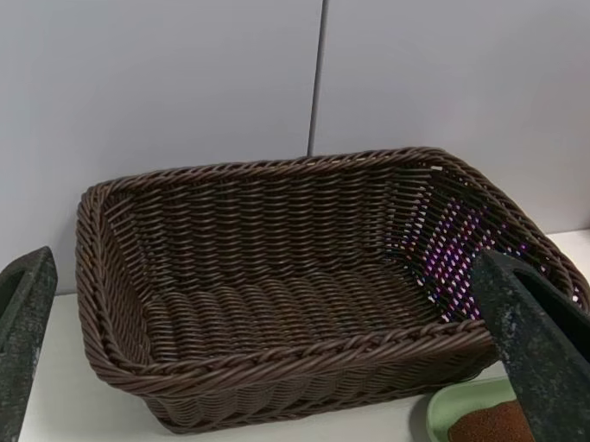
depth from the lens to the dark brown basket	46 centimetres
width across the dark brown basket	19 centimetres
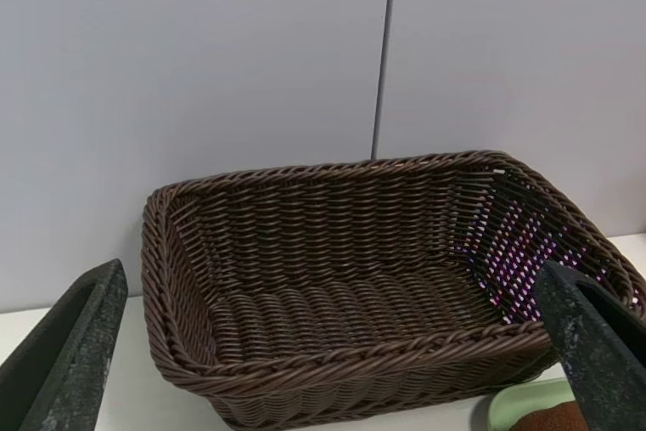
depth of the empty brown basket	47 centimetres
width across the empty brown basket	19 centimetres
